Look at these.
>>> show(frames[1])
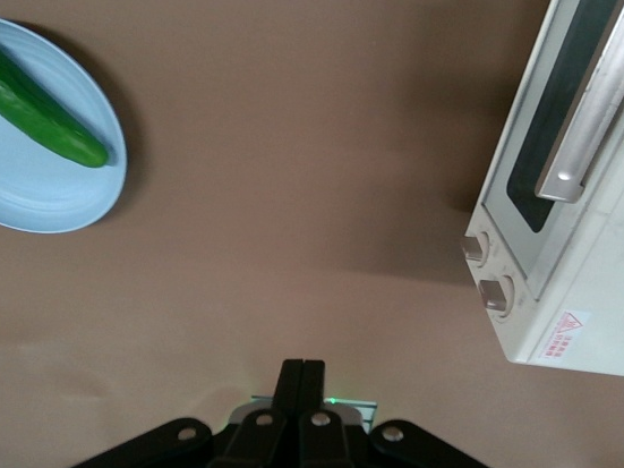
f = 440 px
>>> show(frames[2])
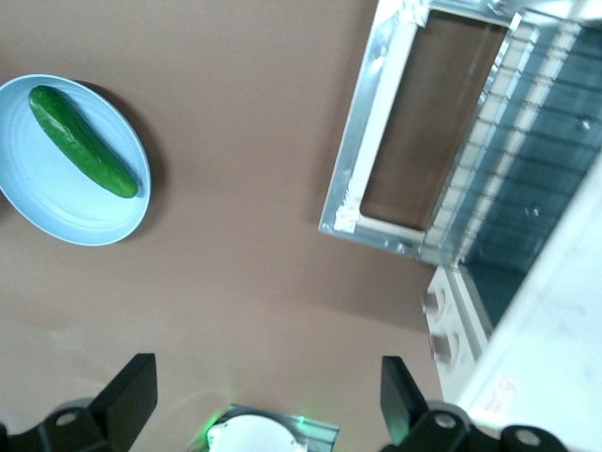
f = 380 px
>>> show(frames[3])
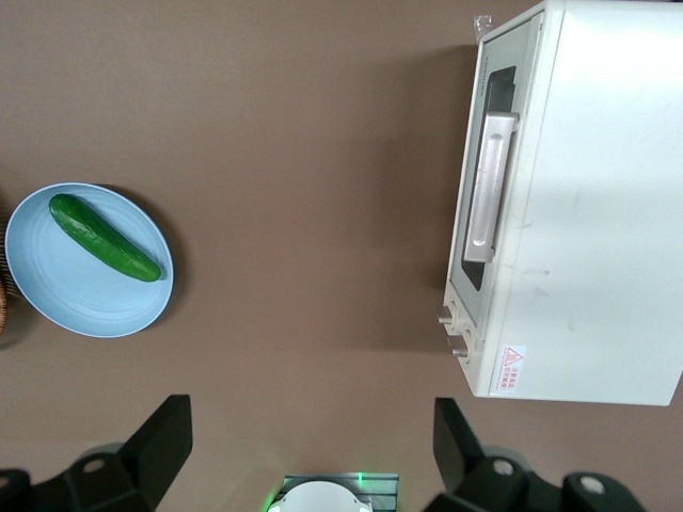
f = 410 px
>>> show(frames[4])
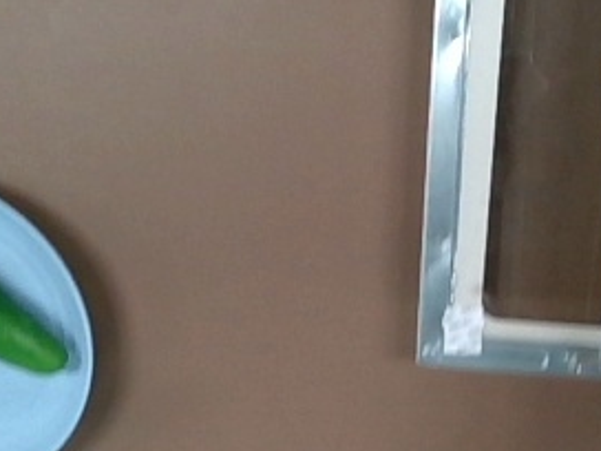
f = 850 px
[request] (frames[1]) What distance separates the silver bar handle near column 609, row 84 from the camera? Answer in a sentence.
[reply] Measured from the camera, the silver bar handle near column 609, row 84 is 245 mm away.
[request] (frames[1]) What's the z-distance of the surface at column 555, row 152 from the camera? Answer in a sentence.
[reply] The surface at column 555, row 152 sits 274 mm from the camera.
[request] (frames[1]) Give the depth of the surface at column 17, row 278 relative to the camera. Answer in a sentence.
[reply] Measured from the camera, the surface at column 17, row 278 is 584 mm away.
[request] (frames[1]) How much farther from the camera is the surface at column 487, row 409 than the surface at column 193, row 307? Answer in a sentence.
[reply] The difference in camera distance, the surface at column 487, row 409 minus the surface at column 193, row 307, is 100 mm.
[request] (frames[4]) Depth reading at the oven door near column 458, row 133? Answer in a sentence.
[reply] The distance from the camera to the oven door near column 458, row 133 is 522 mm.
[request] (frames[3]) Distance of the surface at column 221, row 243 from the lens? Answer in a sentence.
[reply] The depth of the surface at column 221, row 243 is 577 mm.
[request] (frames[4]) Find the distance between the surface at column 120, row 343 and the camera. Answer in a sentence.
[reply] In camera coordinates, the surface at column 120, row 343 has a depth of 619 mm.
